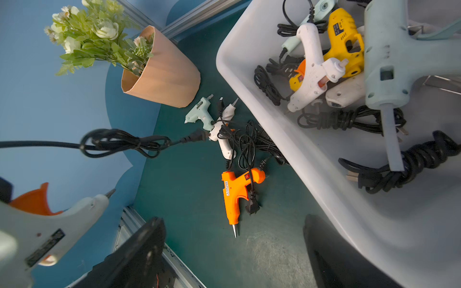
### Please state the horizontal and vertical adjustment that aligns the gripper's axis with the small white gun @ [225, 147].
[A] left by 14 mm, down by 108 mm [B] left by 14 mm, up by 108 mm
A

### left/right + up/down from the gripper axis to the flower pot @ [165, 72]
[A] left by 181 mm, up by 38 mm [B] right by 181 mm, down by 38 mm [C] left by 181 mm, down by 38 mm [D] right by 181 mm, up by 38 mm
A

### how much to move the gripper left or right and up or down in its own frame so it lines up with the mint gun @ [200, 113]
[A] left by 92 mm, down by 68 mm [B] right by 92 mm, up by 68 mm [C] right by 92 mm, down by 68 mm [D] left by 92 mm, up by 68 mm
A

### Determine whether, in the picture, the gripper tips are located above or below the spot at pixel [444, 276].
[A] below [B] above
B

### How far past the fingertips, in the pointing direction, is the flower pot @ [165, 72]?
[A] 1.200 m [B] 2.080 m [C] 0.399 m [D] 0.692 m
C

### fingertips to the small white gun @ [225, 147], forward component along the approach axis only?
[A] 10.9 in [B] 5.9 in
A

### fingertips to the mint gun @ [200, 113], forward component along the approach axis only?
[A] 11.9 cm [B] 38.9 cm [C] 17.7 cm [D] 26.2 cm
B

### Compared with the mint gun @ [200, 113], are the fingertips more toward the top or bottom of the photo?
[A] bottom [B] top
A

